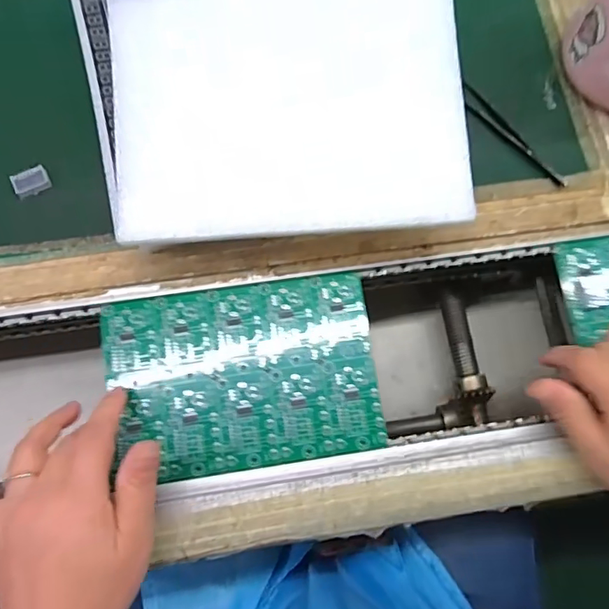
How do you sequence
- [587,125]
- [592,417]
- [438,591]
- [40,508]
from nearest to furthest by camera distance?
[40,508], [592,417], [587,125], [438,591]

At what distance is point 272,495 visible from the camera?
1.056 feet

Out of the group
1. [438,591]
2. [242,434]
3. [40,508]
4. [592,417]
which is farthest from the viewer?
[438,591]

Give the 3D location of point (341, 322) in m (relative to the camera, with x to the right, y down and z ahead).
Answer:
(0.026, 0.013, 0.361)

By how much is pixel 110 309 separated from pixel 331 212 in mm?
170

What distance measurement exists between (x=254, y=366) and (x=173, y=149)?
148 mm

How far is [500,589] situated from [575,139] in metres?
0.421

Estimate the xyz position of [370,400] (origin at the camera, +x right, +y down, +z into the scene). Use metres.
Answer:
(0.045, 0.066, 0.347)

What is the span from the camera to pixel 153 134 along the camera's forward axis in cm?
31.4

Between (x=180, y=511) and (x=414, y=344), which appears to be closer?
(x=180, y=511)

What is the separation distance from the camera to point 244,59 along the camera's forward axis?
0.329m

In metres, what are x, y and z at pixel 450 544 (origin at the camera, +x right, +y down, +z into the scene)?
(0.149, 0.245, 0.508)

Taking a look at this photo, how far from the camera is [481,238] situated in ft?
1.213

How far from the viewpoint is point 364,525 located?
318 mm

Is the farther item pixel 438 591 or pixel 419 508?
pixel 438 591

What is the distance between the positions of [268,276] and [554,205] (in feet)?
0.708

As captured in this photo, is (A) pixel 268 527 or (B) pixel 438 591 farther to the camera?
(B) pixel 438 591

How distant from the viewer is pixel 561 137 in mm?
387

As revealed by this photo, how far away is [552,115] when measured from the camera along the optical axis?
0.393m

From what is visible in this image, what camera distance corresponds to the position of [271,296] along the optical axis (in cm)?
36.5

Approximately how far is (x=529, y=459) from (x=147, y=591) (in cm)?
36.9

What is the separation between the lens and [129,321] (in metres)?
0.361

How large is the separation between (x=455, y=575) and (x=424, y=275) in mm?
305
